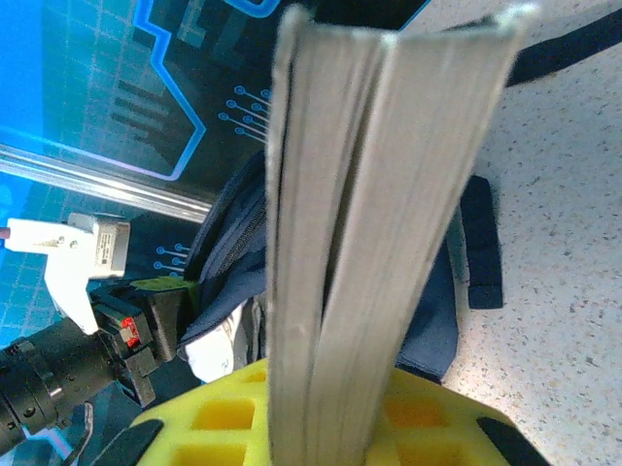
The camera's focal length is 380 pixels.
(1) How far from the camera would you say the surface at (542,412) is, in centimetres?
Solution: 24
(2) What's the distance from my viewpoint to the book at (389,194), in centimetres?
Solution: 4
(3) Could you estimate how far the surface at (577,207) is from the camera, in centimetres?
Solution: 25
